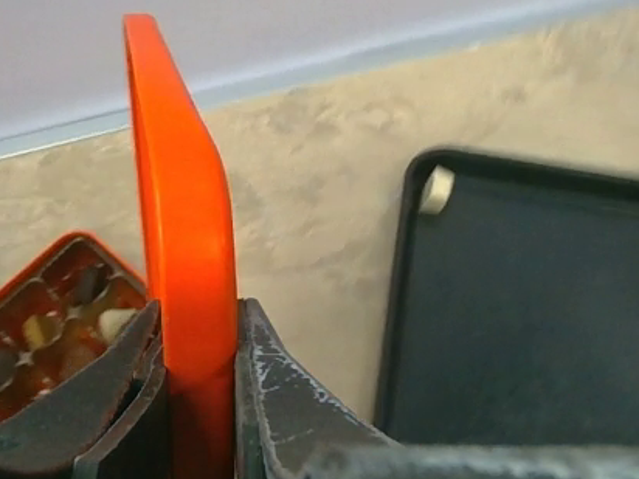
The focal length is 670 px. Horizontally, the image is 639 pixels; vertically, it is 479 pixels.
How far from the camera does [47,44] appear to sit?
1.719ft

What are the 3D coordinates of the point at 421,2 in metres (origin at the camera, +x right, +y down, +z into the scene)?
(0.094, -0.225, 0.632)

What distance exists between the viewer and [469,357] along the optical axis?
0.500 m

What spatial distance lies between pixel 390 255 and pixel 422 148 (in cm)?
11.3

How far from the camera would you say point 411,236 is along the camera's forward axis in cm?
54.6

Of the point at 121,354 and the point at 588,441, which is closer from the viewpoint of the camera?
the point at 121,354

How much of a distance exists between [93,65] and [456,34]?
352mm

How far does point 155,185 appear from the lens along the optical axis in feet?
0.331

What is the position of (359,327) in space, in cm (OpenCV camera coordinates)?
(2.7, 6.5, 50.6)

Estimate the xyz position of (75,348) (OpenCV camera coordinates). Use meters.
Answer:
(-0.169, 0.075, 0.447)

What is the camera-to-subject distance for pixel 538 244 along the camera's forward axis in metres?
0.551

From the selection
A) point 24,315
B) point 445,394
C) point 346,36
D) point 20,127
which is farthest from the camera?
point 346,36

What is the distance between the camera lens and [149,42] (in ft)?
0.556

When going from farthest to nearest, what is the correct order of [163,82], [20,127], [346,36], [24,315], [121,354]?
[346,36]
[20,127]
[24,315]
[163,82]
[121,354]

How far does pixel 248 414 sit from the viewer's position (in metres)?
0.086

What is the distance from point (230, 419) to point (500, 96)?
0.572 metres

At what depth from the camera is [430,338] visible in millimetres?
505

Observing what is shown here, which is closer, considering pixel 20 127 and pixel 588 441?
pixel 588 441

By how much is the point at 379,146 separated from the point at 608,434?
0.918 feet

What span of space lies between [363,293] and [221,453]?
41.6 cm

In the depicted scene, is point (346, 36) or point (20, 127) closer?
point (20, 127)

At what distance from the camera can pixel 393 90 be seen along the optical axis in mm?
626

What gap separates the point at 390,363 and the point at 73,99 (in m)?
0.362
